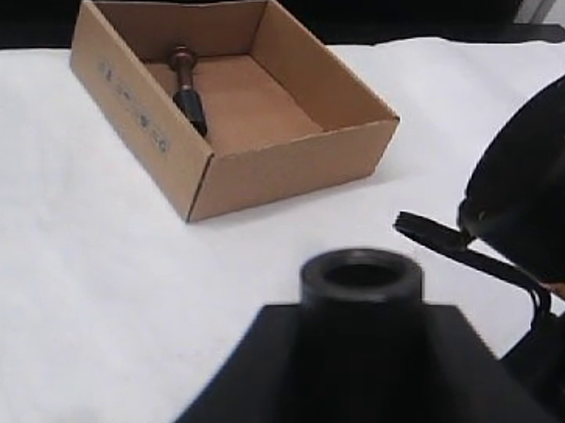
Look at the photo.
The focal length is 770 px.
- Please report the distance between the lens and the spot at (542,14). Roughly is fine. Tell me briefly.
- The range from the camera to the spot at (542,14) is 92 cm.
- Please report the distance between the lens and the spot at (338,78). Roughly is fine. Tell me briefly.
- The range from the camera to the spot at (338,78) is 51 cm.
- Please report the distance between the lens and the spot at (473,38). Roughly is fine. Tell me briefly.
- The range from the camera to the spot at (473,38) is 78 cm.
